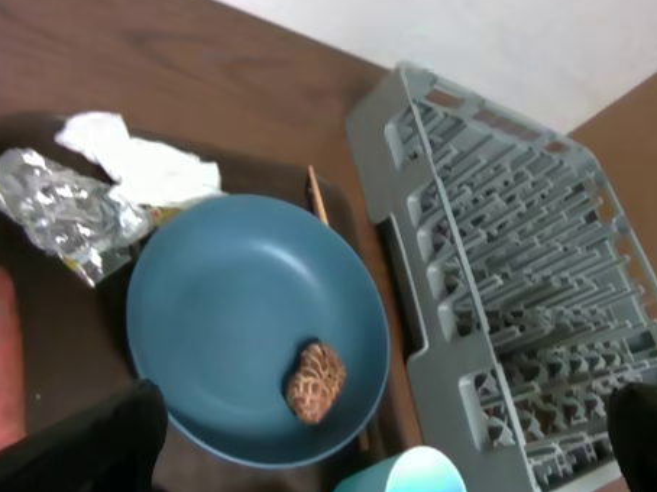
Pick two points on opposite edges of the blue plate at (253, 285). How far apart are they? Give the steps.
Physical size ≈ 19.6 cm
Edges: (180, 216), (339, 447)
Apparent size = √((339 − 180)² + (447 − 216)²) = 280 px
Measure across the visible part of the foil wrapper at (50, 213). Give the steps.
Physical size ≈ 5.3 cm
Edges: (31, 240), (78, 174)
Apparent size = √((78 − 31)² + (240 − 174)²) = 81 px
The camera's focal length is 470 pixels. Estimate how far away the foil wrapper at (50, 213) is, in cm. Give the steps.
Distance from the camera = focal length × physical size / apparent size = 470 × 5.3 / 81 = 30.8 cm
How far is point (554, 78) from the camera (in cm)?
86.2
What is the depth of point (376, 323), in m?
0.401
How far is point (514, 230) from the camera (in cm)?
66.5
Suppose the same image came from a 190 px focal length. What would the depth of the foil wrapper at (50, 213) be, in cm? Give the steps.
Distance from the camera = focal length × physical size / apparent size = 190 × 5.3 / 81 = 12.4 cm
